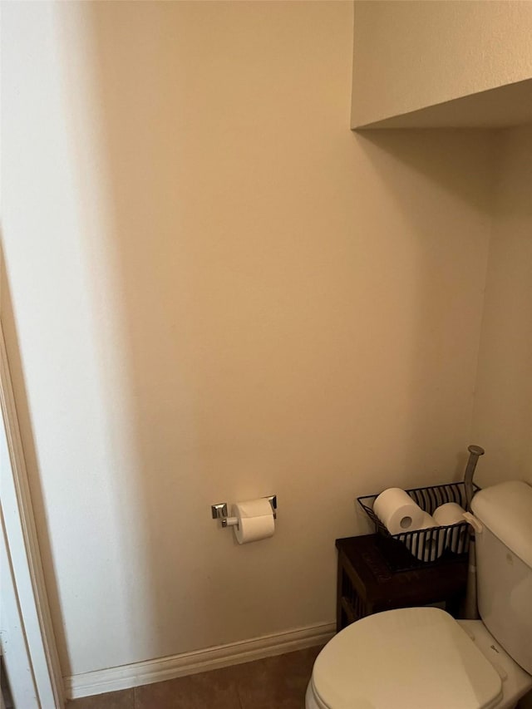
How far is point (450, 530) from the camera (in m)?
1.638
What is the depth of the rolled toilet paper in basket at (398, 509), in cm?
159.7
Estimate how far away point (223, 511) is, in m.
1.628
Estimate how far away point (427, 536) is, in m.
1.616
